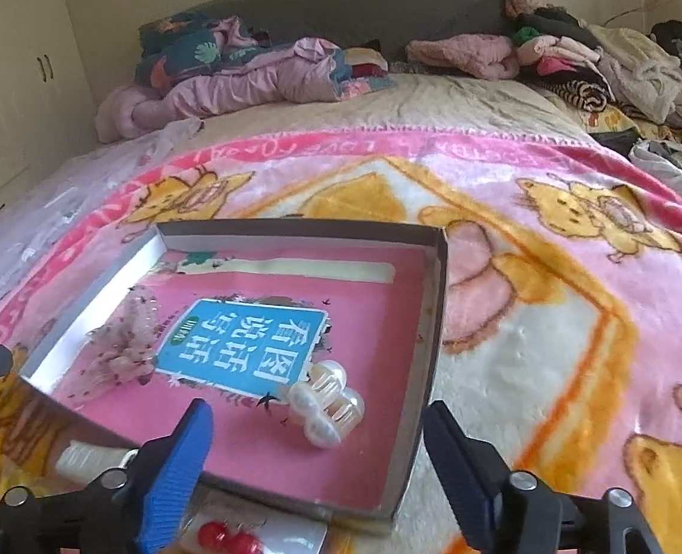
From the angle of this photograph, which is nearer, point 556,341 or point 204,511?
point 204,511

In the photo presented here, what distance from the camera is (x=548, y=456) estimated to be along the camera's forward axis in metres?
0.161

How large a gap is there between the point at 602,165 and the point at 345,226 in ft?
1.536

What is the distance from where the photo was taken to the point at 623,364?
7.85 inches

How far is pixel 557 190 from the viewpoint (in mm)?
423

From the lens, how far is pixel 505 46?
125.3cm

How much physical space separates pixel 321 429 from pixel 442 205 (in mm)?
304

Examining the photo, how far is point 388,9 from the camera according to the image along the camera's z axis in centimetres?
148.7

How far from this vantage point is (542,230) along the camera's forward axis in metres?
0.339

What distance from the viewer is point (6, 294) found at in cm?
40.1

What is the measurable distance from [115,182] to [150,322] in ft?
2.208

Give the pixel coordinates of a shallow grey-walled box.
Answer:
[432,334]

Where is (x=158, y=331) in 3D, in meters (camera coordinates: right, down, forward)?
(-0.153, 0.043, 0.278)

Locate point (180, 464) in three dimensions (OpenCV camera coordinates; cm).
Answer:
(-4.1, 4.8, 7.8)

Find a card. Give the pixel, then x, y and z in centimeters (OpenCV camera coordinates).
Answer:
[238, 540], at (-4.6, 12.0, 13.1)

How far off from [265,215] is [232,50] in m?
1.187

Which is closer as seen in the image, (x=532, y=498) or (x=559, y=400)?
(x=532, y=498)

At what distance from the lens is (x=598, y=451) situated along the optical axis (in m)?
0.155

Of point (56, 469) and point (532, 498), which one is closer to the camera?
point (532, 498)
